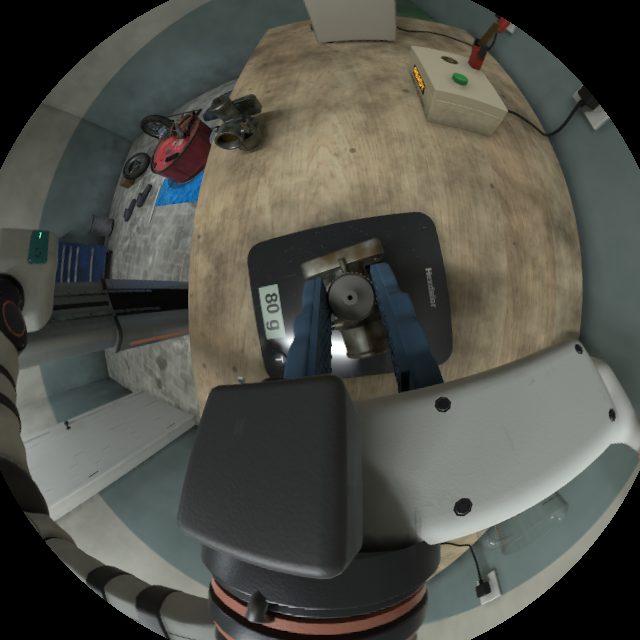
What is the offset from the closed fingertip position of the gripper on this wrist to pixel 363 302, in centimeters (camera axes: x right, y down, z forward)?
(2.0, 0.9, -1.6)

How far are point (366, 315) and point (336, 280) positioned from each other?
2.7 centimetres

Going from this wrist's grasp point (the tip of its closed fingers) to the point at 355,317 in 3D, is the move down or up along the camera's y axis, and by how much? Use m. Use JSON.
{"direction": "down", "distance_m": 0.018}

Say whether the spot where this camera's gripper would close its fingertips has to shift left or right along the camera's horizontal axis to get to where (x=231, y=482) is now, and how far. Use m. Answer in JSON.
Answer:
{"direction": "left", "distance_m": 0.019}

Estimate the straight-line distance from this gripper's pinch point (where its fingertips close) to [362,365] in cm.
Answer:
11.7

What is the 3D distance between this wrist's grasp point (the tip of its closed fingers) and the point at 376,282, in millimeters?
38

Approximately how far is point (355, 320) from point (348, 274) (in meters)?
0.027

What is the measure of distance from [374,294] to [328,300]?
0.027m

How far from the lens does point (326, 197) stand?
228 mm

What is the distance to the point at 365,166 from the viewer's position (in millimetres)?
213

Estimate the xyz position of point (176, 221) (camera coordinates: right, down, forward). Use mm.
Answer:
(-1177, -808, 1341)

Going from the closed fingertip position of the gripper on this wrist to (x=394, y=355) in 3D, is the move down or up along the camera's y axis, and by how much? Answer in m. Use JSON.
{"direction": "down", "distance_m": 0.033}

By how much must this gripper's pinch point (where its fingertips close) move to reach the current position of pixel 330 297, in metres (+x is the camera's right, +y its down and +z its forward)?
(0.001, 0.006, -0.012)

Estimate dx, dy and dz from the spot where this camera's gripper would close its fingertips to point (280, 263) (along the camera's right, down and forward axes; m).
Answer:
(-0.049, -0.044, 0.094)

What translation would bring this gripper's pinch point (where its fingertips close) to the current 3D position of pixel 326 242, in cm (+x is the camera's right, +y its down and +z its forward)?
(0.2, -6.3, 8.1)

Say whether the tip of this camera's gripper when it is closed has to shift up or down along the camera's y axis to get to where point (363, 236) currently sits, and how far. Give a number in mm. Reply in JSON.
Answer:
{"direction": "up", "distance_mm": 68}

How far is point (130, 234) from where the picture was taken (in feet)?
4.972

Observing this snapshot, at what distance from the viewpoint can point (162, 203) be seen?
1368 mm

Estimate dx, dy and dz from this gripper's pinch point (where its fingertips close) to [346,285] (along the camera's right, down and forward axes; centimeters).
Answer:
(1.0, -0.1, -1.5)

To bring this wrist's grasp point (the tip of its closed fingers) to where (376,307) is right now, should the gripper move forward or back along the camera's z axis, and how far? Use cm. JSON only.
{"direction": "forward", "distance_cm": 2.0}
